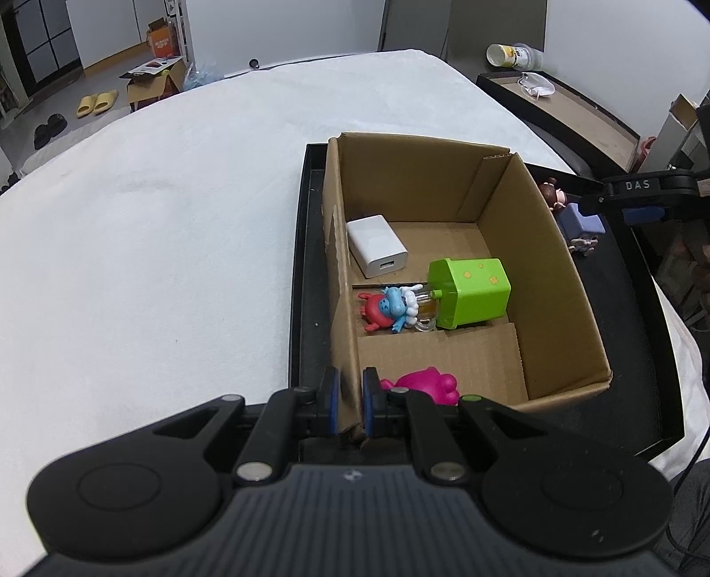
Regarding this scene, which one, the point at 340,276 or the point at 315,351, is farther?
the point at 315,351

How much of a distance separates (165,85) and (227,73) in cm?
30.0

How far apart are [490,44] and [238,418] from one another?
3.058 feet

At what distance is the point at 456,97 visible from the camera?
463 millimetres

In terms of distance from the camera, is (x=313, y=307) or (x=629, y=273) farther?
(x=629, y=273)

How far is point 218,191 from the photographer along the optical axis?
12.75 inches

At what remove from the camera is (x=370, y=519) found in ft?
0.151

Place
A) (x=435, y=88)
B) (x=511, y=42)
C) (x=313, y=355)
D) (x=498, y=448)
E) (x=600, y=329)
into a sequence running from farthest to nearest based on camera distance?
(x=511, y=42) > (x=435, y=88) > (x=600, y=329) > (x=313, y=355) > (x=498, y=448)

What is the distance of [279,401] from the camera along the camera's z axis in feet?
0.302

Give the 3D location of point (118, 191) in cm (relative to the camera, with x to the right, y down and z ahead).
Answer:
(-28.8, -12.8, 32.0)

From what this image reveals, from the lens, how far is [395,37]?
1.235 metres

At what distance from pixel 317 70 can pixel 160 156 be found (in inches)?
11.97

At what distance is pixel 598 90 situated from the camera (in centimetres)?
60.1

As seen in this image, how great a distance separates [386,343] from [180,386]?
0.161 m

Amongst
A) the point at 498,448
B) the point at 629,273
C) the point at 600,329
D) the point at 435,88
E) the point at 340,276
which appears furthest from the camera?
the point at 435,88

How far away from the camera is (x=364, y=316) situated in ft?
0.820

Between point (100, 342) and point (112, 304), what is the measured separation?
4.0 centimetres

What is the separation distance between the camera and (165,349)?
237 millimetres

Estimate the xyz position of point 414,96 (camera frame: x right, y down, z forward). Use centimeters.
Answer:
(9.9, -31.3, 44.8)

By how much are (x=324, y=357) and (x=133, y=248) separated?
0.740 feet

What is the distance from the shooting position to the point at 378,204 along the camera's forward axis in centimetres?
28.5

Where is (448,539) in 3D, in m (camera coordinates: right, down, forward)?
(0.015, 0.039, 0.040)

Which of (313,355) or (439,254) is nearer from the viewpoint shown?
(313,355)
